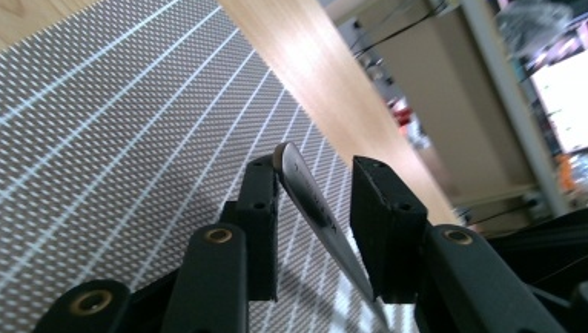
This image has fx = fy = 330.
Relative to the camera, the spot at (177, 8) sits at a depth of 14 centimeters.
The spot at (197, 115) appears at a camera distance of 13 centimeters.
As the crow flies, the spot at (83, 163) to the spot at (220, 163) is 5 centimeters.
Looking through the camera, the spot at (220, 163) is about 13 centimeters away.
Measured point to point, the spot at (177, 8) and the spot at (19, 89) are 7 centimeters apart.
